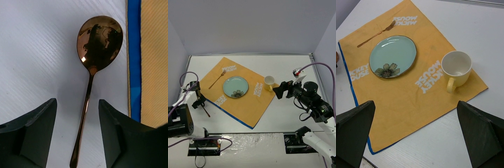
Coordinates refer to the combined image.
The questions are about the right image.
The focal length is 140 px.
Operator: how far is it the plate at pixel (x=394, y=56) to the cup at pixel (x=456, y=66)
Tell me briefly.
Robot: It's about 250 mm.
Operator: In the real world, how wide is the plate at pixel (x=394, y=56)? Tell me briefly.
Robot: The plate at pixel (x=394, y=56): about 194 mm.
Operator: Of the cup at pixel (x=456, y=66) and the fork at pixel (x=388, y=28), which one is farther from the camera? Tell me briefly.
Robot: The fork is further.
